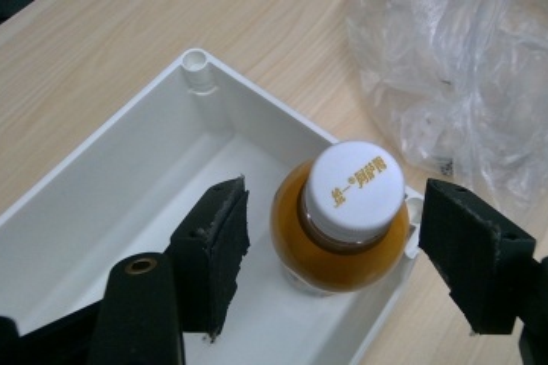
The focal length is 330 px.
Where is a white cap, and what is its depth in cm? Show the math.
Pixel: (353, 193)
Endpoints: (326, 235), (379, 148)
Span in the image = √((379 - 326)² + (235 - 148)²) = 102 px
Physical span ≈ 3.2 cm
Depth = focal length × physical span / span in the image = 330 × 3.2 / 102 = 10.4 cm
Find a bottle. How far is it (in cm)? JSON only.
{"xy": [340, 216], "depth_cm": 9.6}
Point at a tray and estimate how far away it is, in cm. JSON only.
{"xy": [204, 131], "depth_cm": 28.2}
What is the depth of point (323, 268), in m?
0.13
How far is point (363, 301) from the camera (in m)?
0.24
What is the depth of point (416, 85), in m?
0.27
